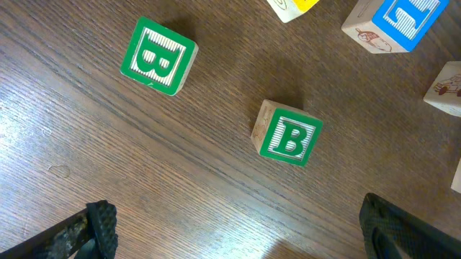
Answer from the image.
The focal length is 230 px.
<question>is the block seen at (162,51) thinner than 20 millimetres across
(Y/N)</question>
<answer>N.</answer>
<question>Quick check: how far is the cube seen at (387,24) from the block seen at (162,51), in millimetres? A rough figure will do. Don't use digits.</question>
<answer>One hundred seventeen millimetres.</answer>
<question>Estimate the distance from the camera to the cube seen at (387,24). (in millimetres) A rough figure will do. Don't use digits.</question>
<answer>One hundred twenty-one millimetres.</answer>
